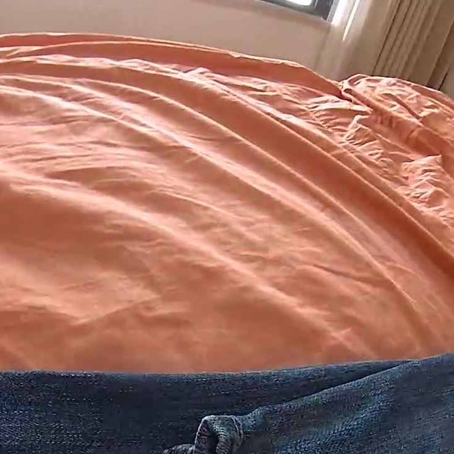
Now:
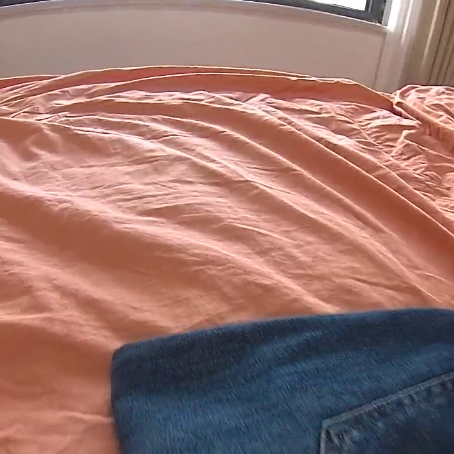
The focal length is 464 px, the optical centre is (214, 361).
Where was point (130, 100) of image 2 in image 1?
[54, 62]
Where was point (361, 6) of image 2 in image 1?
[305, 1]
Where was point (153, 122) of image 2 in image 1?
[77, 85]
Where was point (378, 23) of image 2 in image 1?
[322, 19]
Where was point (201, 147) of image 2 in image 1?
[130, 111]
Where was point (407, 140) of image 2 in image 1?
[360, 124]
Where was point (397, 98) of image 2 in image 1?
[345, 85]
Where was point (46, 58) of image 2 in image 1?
out of view
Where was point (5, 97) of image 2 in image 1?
out of view
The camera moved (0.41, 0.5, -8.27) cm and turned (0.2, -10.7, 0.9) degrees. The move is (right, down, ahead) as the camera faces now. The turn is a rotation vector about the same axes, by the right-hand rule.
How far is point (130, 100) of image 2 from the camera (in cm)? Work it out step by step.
Same point in image 1: (54, 62)
Lens distortion: too large to triangulate
Estimated depth ≈ 54.9 cm
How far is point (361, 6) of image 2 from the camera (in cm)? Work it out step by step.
Same point in image 1: (305, 1)
Lens distortion: too large to triangulate
Estimated depth ≈ 133.5 cm
